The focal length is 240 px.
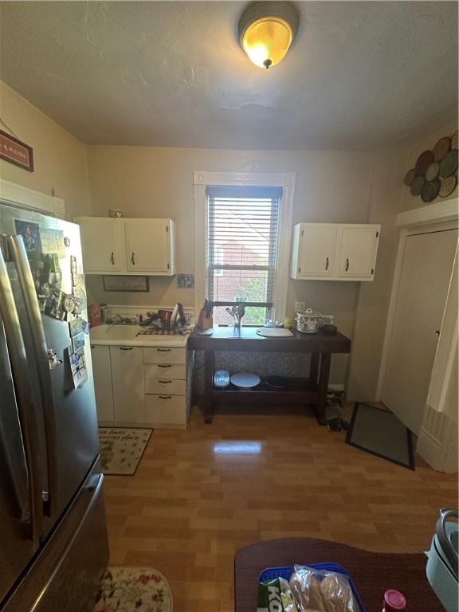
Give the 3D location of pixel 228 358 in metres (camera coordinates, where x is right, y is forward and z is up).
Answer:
(-0.01, 2.85, -0.62)

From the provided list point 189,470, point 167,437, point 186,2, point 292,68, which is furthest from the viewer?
point 167,437

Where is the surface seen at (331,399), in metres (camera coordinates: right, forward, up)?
(1.18, 2.77, -1.08)

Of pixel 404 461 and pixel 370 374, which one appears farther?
pixel 370 374

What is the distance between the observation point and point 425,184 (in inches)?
85.8

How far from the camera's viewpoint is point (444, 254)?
205cm

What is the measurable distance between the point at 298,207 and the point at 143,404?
2.53 metres

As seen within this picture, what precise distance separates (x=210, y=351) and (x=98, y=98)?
2135mm

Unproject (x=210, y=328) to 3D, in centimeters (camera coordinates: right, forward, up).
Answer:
(-19, 249, -24)

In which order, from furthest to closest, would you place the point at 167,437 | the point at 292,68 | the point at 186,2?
1. the point at 167,437
2. the point at 292,68
3. the point at 186,2

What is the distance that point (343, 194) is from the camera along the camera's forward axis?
2523 millimetres

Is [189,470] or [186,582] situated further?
[189,470]

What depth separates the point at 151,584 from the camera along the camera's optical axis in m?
1.22

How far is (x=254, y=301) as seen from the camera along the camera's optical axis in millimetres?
2770

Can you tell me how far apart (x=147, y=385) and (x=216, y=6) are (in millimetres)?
2487

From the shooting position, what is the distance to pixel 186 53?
1.30m

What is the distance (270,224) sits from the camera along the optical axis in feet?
8.63

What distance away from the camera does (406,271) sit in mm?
2475

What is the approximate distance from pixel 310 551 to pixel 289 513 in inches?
34.3

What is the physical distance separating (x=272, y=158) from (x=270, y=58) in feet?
4.30

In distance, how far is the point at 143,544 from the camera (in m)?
1.38

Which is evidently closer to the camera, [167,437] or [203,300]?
[167,437]

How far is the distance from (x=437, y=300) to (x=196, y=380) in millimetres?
2489
